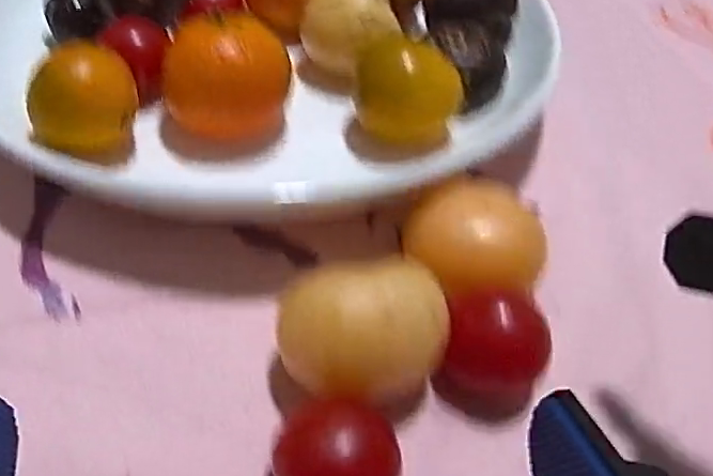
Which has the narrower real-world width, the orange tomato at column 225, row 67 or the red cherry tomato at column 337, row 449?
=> red cherry tomato
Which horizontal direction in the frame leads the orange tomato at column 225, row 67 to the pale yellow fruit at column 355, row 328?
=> right
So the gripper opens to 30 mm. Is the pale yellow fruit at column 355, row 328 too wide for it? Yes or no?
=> yes
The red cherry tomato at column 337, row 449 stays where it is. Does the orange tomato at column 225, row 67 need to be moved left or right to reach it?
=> right
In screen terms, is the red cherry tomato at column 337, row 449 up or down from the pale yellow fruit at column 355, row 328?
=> down
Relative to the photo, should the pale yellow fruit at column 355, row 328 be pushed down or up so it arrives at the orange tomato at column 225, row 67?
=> up
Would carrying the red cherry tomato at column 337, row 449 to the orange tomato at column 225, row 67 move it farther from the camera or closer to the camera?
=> farther
